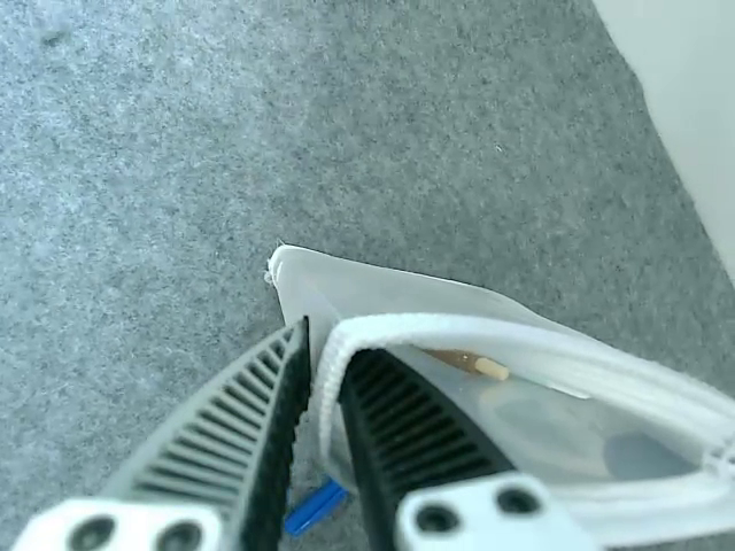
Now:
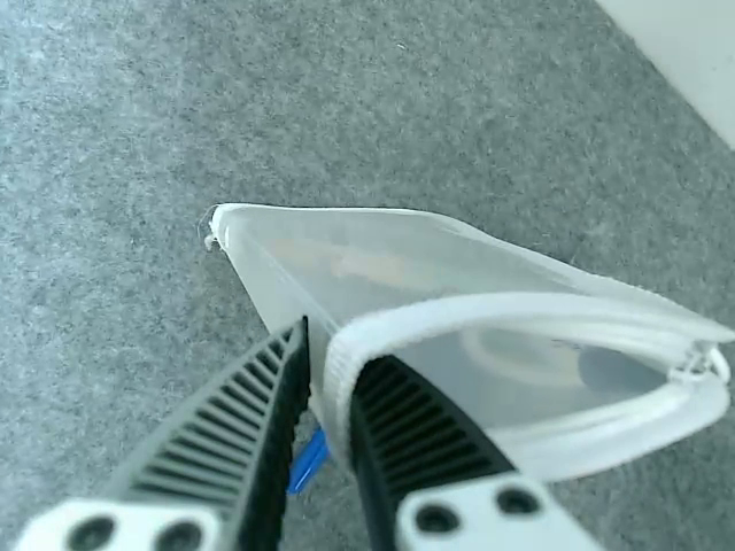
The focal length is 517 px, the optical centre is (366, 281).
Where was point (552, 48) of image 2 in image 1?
[625, 189]
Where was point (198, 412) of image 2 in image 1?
on the gripper
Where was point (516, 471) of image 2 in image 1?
on the gripper
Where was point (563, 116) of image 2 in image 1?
[618, 251]
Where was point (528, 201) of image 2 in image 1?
[570, 318]
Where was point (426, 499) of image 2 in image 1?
on the gripper
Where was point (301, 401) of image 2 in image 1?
on the gripper
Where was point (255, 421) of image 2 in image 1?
on the gripper
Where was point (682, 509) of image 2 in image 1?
out of view
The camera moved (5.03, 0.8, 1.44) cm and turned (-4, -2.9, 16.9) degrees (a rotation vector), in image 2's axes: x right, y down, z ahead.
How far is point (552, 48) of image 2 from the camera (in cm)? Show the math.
In image 1: (625, 189)
Lens distortion: small
With the camera's turn undone = (625, 189) rotated by (4, 2.9, -16.9) degrees = (618, 70)
Parallax in x = 618 - 552 = 66 px
Pixels from centre = 618 - 366 = 252 px
Depth = (focal length * move right - pixels from centre * move ahead) / parallax = (517 * 5.03 - 252 * 1.44) / 66 = (2600.51 - 362.88) / 66 = 2237.63 / 66 = 33.9 cm
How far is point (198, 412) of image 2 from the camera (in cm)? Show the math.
In image 1: it moves with the camera, so can't triangulate
Depth by eye ~ 9.8 cm
